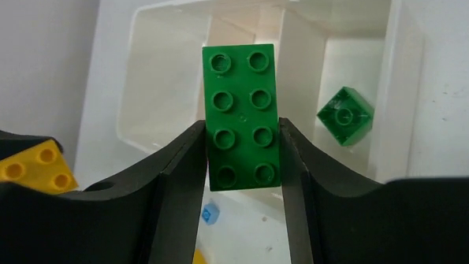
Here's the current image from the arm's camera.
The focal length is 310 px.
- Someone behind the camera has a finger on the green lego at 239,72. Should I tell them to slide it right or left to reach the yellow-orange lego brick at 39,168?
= left
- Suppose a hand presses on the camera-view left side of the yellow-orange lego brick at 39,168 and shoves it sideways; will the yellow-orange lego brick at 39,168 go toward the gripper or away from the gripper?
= toward the gripper
